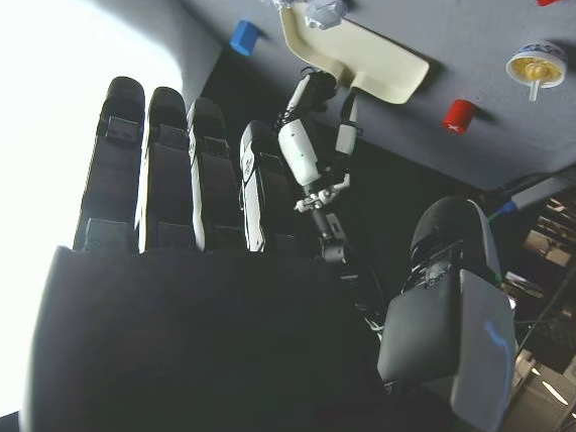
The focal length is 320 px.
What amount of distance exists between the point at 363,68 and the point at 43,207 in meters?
0.502

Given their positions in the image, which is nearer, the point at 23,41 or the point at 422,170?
the point at 23,41

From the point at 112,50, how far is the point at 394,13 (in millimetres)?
375

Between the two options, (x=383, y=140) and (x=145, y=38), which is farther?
(x=383, y=140)

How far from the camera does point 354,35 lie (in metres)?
0.392

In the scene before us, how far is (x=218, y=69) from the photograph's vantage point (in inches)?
25.45

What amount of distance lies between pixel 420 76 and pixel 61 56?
45.0 cm

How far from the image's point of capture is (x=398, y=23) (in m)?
0.334

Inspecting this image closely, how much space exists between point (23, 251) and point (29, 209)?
0.216 feet

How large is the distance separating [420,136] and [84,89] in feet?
1.849

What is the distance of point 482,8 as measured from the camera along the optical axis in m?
0.267

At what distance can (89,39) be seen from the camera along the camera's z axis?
41.5cm

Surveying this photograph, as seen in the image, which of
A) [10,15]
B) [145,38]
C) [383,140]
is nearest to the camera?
[10,15]

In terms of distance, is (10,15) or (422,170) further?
(422,170)

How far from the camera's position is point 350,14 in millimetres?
355

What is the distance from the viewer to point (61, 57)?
15.57 inches

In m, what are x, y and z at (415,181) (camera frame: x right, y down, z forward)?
(0.308, -0.084, 0.791)

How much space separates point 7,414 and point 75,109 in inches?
19.76

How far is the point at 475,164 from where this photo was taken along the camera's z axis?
62.7 centimetres

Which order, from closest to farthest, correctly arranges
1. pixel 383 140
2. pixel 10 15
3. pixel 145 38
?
pixel 10 15 < pixel 145 38 < pixel 383 140

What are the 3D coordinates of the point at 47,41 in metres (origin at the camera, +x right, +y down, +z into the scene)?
(-0.293, -0.214, 0.377)

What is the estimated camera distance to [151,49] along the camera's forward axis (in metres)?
0.494

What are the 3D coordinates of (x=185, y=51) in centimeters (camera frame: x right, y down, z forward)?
(-17.5, -27.9, 54.8)
